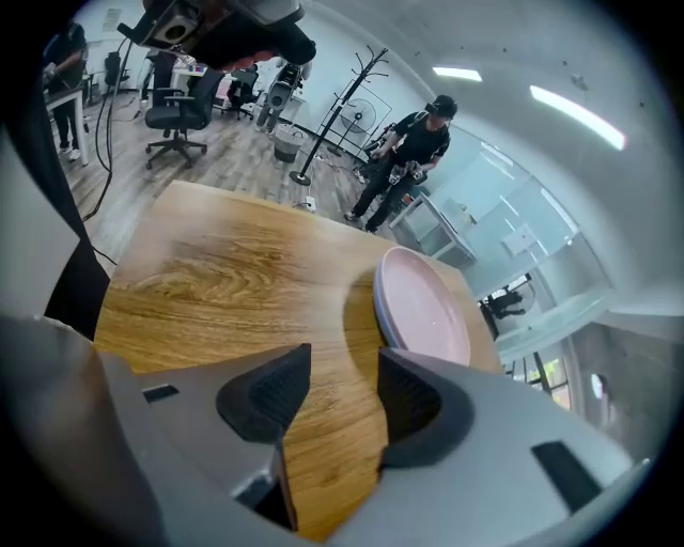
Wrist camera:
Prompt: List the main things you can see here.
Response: Gripper jaws, wooden table, pink plate, office chairs, coat rack, fan, bin, people, ceiling lights

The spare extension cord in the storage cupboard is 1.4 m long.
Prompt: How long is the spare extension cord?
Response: The spare extension cord is 1.4 m long.

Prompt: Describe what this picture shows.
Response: A gripper is held over a wooden table with a pink plate near its edge, in a bright office-like room with people, chairs, a coat rack and a fan in the background.

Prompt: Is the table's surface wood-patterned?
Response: Yes, it is.

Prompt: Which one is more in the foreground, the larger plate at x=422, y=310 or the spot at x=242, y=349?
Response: the spot at x=242, y=349

